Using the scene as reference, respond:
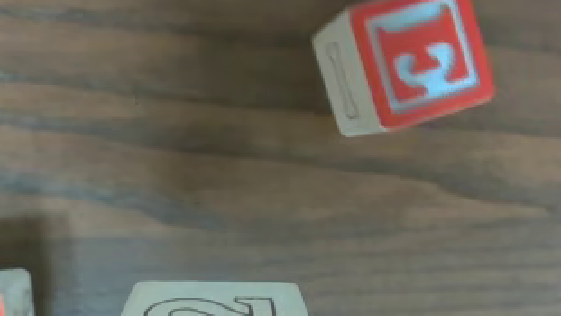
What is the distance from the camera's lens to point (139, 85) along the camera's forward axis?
158mm

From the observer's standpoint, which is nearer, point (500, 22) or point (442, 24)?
point (442, 24)

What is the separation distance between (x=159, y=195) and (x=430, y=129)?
80 millimetres

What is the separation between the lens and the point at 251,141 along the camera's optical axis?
165mm

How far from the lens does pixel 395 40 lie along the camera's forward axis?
0.466ft

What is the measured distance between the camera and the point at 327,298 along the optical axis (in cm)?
16.9

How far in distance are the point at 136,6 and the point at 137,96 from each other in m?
0.03

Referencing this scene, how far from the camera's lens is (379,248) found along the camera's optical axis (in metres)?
0.17

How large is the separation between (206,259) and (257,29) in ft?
0.21

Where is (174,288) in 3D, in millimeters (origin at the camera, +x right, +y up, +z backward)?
(-18, -22, -99)

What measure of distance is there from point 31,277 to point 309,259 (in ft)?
0.25

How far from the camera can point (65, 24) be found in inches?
6.06

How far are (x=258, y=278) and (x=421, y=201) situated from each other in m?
0.05

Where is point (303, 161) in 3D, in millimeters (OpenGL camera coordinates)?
(6, -1, -168)

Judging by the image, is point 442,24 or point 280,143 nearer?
point 442,24

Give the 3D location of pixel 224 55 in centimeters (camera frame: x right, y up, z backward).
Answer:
(-1.6, 2.8, -16.3)

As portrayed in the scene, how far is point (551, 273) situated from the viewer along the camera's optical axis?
18.4 cm

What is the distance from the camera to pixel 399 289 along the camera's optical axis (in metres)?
0.17

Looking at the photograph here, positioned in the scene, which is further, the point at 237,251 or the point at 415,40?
the point at 237,251

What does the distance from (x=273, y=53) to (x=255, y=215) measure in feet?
0.15

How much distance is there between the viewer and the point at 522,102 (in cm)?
18.2
